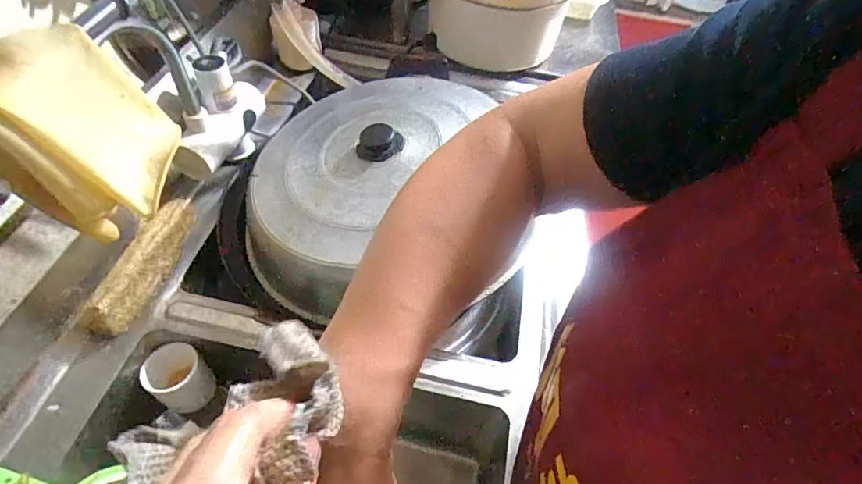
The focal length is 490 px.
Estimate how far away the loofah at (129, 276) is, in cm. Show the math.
Opposite edges: (190, 199), (95, 333)
Physical span ~ 19.0 cm
Apparent span = sqrt((190 - 95)**2 + (333 - 199)**2) = 164 px
Distance = focal length * physical span / apparent span = 490 * 19.0 / 164 = 56.8 cm
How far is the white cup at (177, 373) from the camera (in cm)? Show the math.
Opposite edges: (152, 351), (206, 405)
Physical span ~ 8.6 cm
Apparent span = sqrt((206 - 152)**2 + (405 - 351)**2) = 76 px
Distance = focal length * physical span / apparent span = 490 * 8.6 / 76 = 55.4 cm
